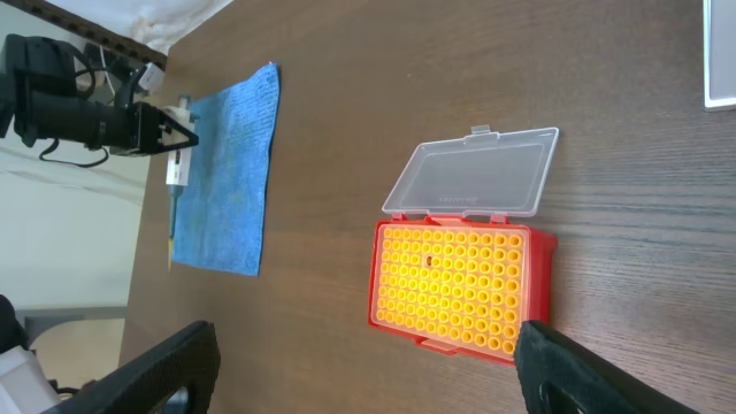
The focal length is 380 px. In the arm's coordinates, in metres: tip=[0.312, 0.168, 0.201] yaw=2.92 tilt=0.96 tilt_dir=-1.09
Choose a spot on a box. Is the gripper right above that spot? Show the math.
Box: at (461, 286)
Where the gripper would land: (582, 310)
Error right in the picture ≈ -0.056 m
Error up in the picture ≈ 0.013 m
Picture right, in the arm's axes = (cos(yaw), sin(yaw)) = (cos(2.92), sin(2.92)) = (-0.976, 0.220)
Picture up, in the arm's axes = (-sin(yaw), cos(yaw)) = (-0.220, -0.976)
Move = error right · picture right + error up · picture up = -0.056 · (-0.976, 0.220) + 0.013 · (-0.220, -0.976) = (0.052, -0.025) m
Target = tip + move = (0.312, 0.168) + (0.052, -0.025) = (0.364, 0.143) m
Length of the move = √(0.052² + (-0.025)²) = 0.058 m
Lined up (within 0.02 m)? 0.058 ≥ 0.02, so no
